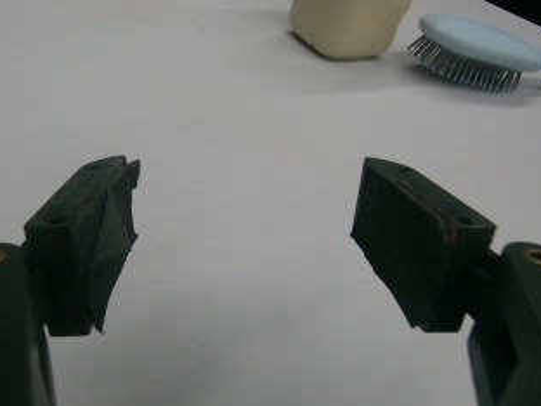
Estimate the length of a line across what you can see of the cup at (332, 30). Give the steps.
True span ≈ 9.2 cm
Endpoints: (292, 30), (396, 30)
Apparent span = 396 - 292 = 104 px
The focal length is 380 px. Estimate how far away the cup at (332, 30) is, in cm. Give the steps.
Distance from the camera = focal length * true span / apparent span = 380 * 9.2 / 104 = 33.6 cm
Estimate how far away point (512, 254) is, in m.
0.070
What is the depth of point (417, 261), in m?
0.084
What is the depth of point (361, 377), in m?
0.137
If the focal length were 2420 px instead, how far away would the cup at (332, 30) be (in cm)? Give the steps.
Distance from the camera = focal length * true span / apparent span = 2420 * 9.2 / 104 = 214.1 cm
